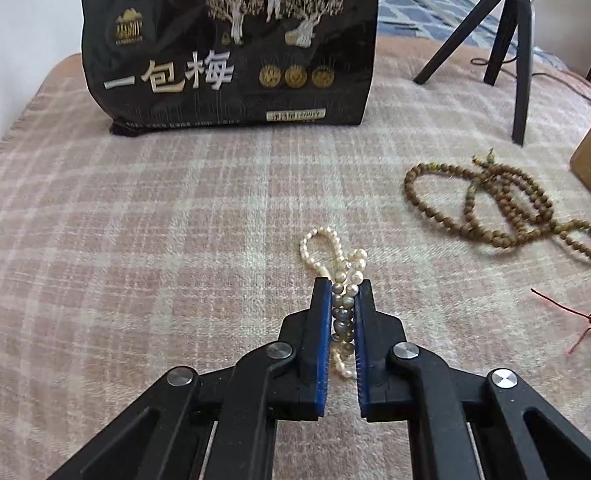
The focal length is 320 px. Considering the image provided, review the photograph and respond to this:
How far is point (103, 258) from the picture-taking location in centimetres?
17.3

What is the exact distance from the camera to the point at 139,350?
0.470 feet

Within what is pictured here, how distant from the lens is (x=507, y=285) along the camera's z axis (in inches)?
6.26

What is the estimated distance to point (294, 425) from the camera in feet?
0.412

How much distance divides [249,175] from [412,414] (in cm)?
18.0

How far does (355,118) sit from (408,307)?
0.160 m

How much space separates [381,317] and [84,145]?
284mm

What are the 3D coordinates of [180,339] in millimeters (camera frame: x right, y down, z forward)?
(-58, 50, 148)

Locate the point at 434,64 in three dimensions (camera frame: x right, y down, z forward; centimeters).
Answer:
(14.9, -19.2, 28.9)

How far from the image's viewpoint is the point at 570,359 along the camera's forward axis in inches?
4.95

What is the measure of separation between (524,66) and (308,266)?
0.900 feet

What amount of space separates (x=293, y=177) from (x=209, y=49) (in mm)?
117

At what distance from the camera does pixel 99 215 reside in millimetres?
192

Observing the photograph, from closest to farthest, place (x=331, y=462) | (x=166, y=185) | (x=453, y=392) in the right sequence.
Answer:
(x=453, y=392) < (x=331, y=462) < (x=166, y=185)

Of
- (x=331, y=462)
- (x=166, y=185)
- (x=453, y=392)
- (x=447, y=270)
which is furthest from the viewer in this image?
(x=166, y=185)

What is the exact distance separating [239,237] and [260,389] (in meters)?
0.123

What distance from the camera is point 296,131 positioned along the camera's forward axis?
243mm

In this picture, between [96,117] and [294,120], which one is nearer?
[294,120]

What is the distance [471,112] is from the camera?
26.9 cm

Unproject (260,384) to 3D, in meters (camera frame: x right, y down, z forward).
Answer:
(-0.009, 0.034, 0.071)

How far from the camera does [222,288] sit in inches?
6.51

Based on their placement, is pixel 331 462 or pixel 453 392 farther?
pixel 331 462

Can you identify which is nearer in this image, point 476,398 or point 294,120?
point 476,398
